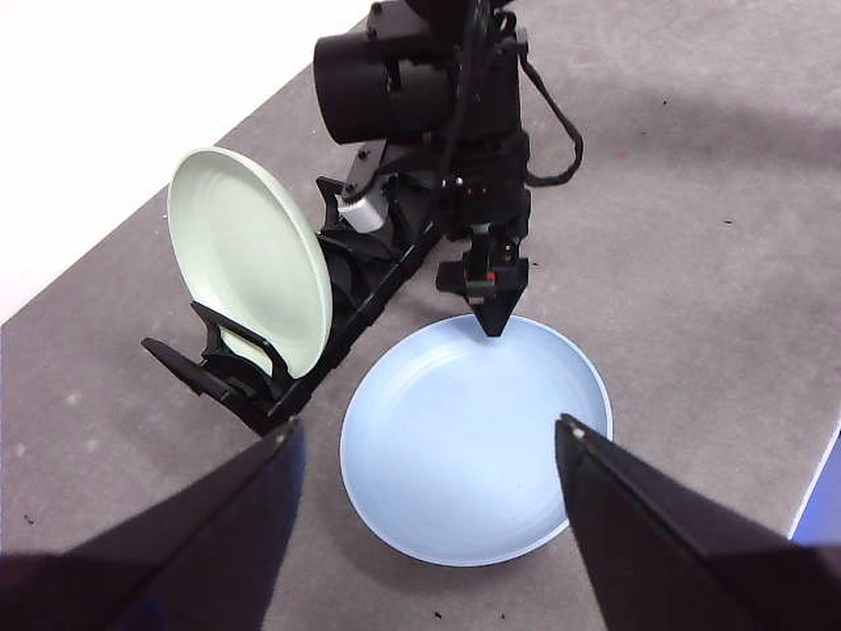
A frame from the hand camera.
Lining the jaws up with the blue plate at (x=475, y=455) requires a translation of 3.3 centimetres to the right and 18.0 centimetres down.
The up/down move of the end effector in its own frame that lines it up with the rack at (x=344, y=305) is 11.0 centimetres down.
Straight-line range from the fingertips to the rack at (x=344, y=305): 42.1 centimetres.
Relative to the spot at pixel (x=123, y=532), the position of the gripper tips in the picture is higher.
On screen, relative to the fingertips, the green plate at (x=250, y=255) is higher.
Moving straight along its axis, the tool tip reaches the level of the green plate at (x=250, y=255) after 37.5 centimetres.
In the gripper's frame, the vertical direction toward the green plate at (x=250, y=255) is down.
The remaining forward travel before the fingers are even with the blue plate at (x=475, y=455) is 26.3 centimetres.
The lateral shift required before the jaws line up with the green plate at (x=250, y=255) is 15.2 centimetres to the left.
